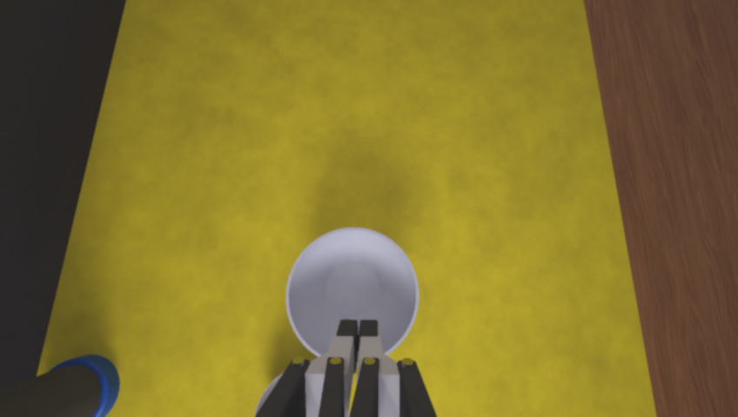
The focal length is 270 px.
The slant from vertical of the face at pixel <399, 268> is 26°.
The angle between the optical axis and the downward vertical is 12°.
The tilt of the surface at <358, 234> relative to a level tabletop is 74°.
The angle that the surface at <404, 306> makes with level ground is 66°.
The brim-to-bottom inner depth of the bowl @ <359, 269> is 7.1cm.
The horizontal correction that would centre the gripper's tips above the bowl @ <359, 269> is 0.5cm.
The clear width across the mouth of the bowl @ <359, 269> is 15.5cm.
